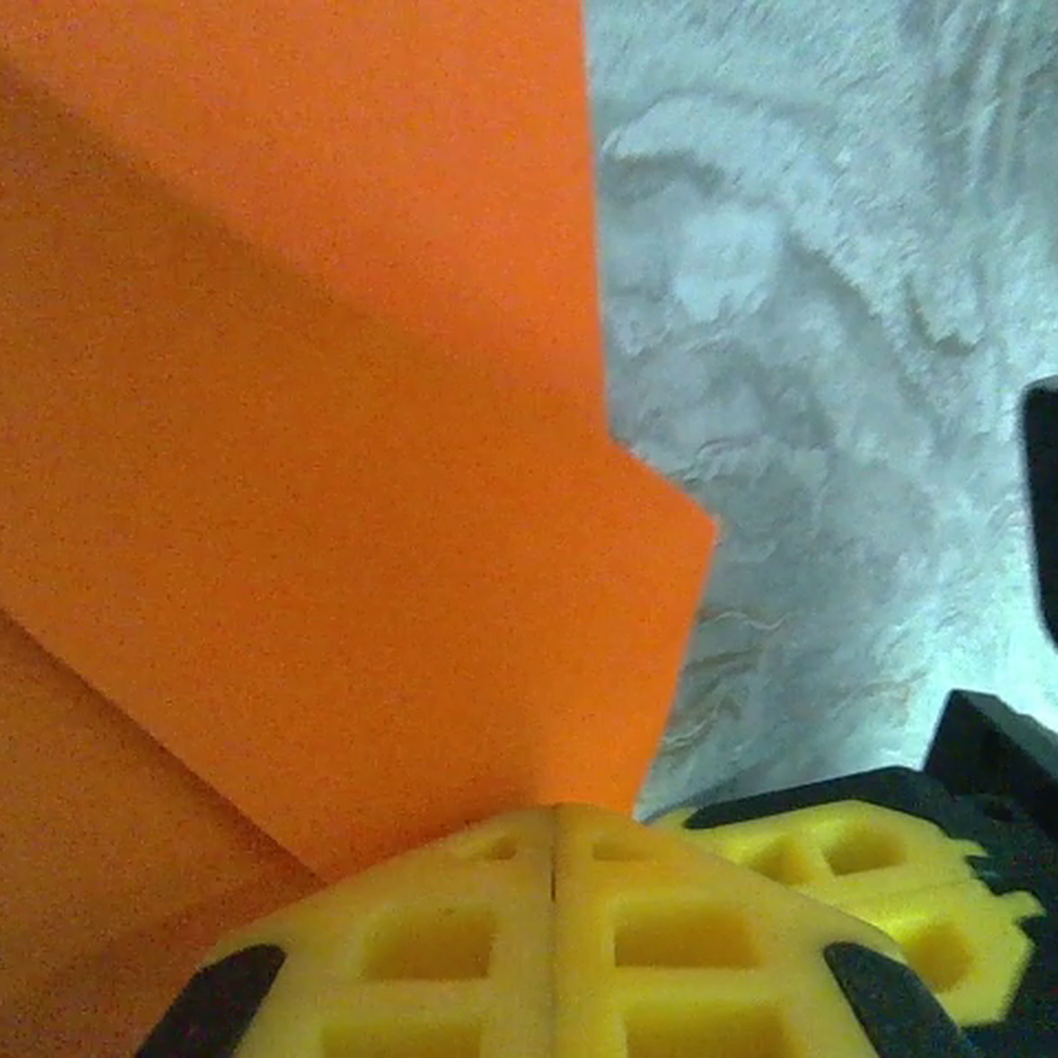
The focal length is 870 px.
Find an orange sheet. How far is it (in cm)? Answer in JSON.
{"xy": [380, 589], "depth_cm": 7.8}
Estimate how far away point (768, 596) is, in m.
0.142
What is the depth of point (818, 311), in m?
0.131
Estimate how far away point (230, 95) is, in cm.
6.4
